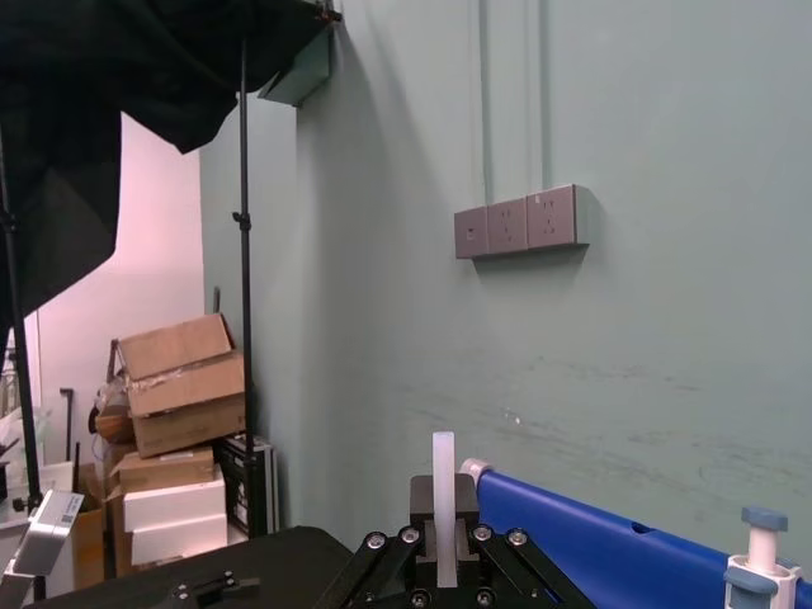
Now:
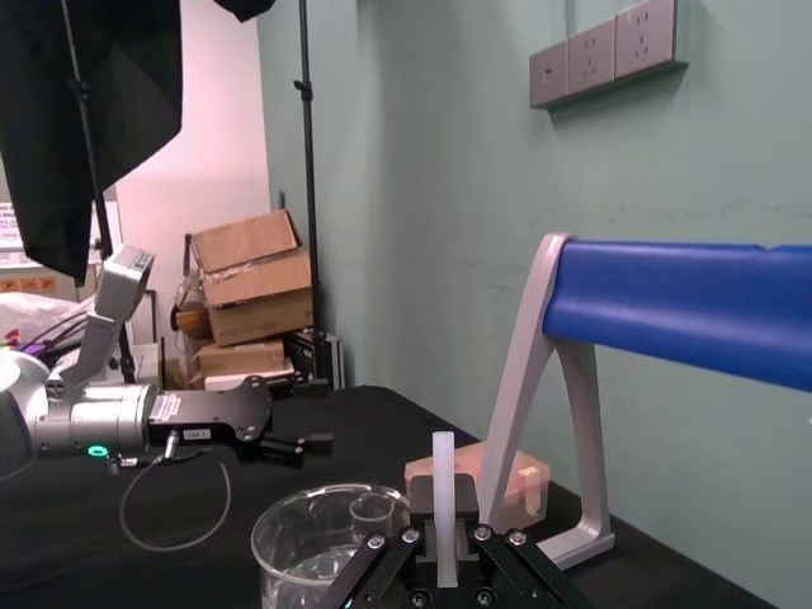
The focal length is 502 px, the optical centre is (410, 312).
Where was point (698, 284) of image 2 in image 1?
[591, 551]
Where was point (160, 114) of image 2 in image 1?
[93, 239]
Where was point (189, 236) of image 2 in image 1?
[116, 342]
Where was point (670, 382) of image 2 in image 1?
hidden
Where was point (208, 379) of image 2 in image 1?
[128, 497]
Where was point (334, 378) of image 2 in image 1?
[266, 490]
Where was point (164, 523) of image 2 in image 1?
out of view
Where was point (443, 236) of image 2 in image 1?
[377, 358]
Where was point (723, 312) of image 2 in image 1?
[612, 585]
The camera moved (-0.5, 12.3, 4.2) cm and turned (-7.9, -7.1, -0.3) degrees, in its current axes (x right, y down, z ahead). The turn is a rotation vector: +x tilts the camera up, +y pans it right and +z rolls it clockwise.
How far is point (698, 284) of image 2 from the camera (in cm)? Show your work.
Match in image 1: (591, 551)
Lens distortion: small
Without the rotation = (591, 551) rotated by (7.9, 7.1, 0.3) degrees = (651, 482)
Parallax in y = 482 − 284 = 198 px
Pixels from centre = 482 − 312 = 170 px
Depth = (focal length × move down − pixels from centre × move ahead) / parallax = (502 × 12.3 − 170 × 4.2) / 198 = (6174.6 − 714) / 198 = 5460.6 / 198 = 27.6 cm
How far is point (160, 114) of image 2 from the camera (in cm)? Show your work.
Match in image 1: (93, 239)
Lens distortion: small
Without the rotation = (93, 239) rotated by (7.9, 7.1, 0.3) degrees = (167, 172)
Parallax in y = 172 − 114 = 58 px
Pixels from centre = 172 − 312 = -140 px
Depth = (focal length × move down − pixels from centre × move ahead) / parallax = (502 × 12.3 − (-140) × 4.2) / 58 = (6174.6 − (-588)) / 58 = 6762.6 / 58 = 116.6 cm
